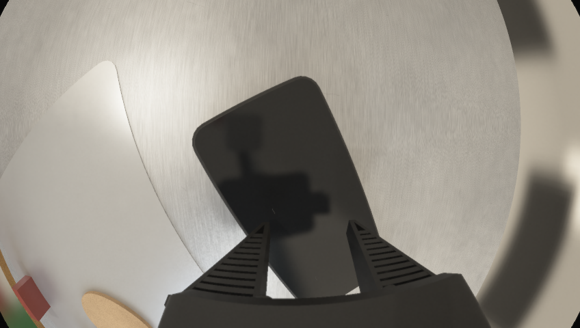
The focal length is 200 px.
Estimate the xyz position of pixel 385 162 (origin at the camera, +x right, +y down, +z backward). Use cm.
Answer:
(6.5, -0.1, -12.7)

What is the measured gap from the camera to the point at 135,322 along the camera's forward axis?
9.9cm

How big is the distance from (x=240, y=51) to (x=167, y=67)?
0.042 meters

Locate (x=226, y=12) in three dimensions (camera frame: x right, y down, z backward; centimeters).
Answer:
(-3.7, -8.8, -9.1)

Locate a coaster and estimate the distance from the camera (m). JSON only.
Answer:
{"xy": [116, 307], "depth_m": 0.094}

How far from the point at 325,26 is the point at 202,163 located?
10.8 cm

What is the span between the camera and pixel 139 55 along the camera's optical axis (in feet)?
0.273

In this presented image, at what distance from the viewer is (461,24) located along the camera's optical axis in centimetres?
13.2

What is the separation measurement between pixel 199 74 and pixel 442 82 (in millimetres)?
187

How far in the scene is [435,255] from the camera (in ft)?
0.534

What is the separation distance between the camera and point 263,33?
9.8cm

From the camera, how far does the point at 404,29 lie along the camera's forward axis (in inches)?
4.59

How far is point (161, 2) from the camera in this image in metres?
0.079

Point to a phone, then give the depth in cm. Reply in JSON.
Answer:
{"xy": [289, 183], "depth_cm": 10.6}

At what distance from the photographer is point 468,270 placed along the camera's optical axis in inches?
8.07

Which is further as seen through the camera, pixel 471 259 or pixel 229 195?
pixel 471 259

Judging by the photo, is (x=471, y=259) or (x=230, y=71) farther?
(x=471, y=259)

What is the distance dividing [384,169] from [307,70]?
81 millimetres

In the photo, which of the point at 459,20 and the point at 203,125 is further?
the point at 459,20
